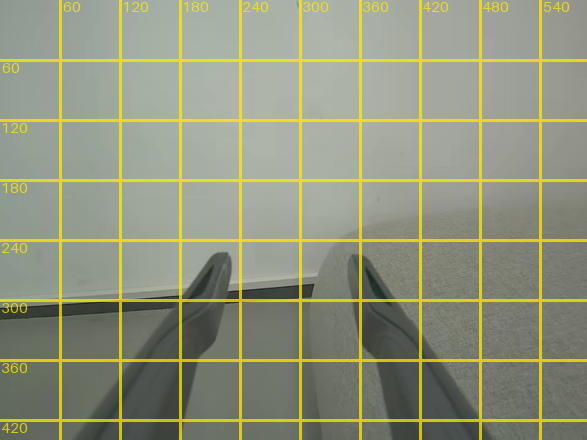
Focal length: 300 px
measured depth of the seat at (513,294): 9.1 inches.
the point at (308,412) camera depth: 19.3 inches.
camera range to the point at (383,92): 20.6 inches.
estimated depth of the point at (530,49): 19.6 inches.
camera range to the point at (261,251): 26.2 inches.
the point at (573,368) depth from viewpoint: 6.7 inches.
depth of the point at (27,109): 19.8 inches.
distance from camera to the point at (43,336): 26.2 inches.
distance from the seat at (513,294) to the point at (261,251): 19.7 inches.
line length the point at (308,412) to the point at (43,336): 25.3 inches.
